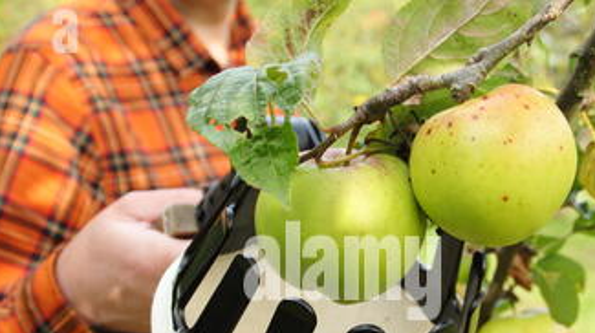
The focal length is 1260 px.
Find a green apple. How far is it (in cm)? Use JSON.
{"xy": [495, 165], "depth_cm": 53.4}
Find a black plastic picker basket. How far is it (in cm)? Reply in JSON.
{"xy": [323, 332], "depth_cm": 66.4}
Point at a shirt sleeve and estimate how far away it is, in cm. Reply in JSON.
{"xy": [21, 253], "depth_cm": 105.1}
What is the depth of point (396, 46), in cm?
59.4
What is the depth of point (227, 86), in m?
0.522
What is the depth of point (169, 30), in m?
1.181
